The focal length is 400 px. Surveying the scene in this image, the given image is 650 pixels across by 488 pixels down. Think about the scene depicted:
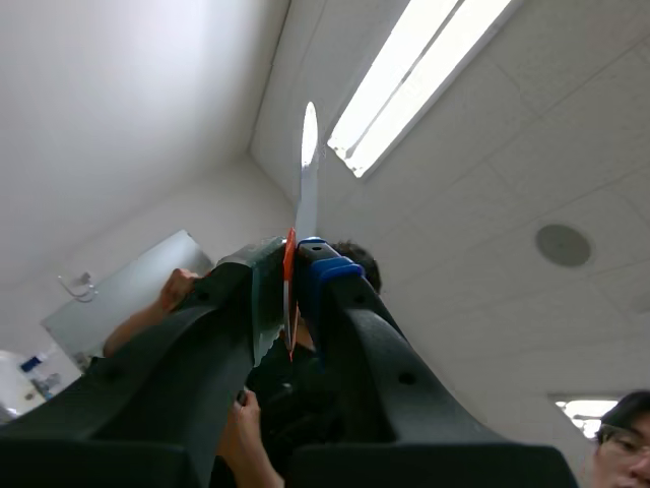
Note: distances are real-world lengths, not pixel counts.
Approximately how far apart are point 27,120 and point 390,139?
50.19 inches

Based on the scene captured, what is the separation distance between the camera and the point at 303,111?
1952 mm

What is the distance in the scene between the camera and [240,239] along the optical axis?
2.423 meters

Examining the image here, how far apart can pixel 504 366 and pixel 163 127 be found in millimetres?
2011

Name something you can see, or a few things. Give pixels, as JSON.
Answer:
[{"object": "thin white strip", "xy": [307, 164]}]

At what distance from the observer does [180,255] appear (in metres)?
2.400

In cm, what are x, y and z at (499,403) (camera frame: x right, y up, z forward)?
(95.0, -91.3, 222.9)

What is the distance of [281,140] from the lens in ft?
7.327

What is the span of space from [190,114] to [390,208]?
1.029 meters

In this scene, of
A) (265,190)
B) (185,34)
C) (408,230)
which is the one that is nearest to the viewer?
(185,34)

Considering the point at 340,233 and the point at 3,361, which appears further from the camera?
the point at 340,233

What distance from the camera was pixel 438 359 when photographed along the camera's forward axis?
2.425m

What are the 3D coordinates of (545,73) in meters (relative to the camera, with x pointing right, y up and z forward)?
(0.608, 0.476, 1.113)

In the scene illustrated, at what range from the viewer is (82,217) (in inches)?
74.63

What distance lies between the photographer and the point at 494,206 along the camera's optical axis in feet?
4.936

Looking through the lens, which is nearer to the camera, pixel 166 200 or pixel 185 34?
pixel 185 34

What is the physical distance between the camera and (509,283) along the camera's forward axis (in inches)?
65.98

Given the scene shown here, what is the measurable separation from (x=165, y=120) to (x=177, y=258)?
0.949m
